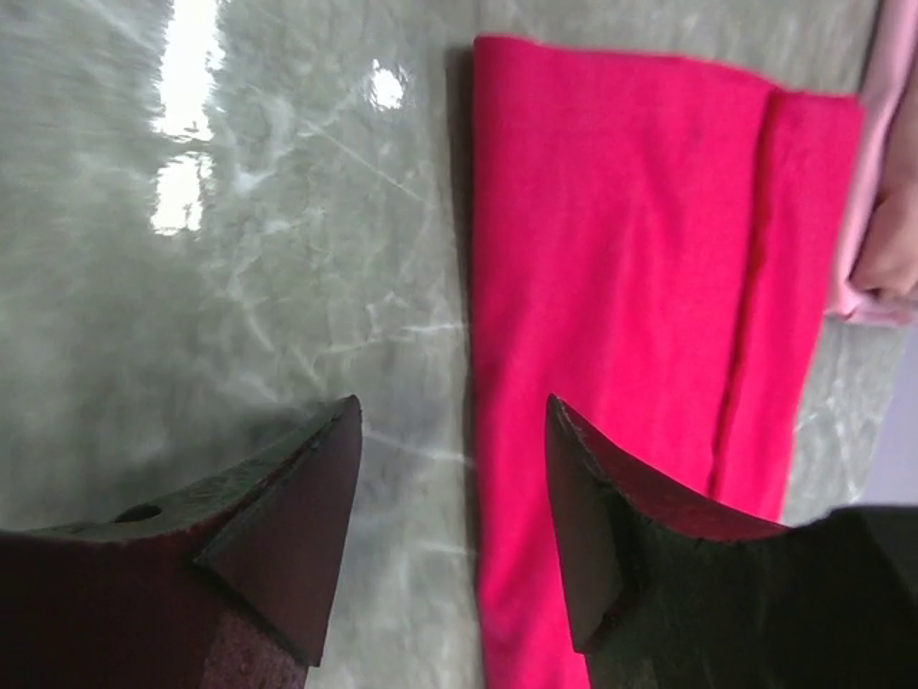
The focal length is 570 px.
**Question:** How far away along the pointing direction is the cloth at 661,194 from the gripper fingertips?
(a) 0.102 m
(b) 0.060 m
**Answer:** a

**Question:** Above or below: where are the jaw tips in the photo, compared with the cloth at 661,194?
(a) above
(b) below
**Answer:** b

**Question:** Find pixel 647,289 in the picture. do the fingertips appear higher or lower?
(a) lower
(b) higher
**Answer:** a

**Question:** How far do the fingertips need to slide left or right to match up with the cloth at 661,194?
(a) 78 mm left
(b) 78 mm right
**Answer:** b

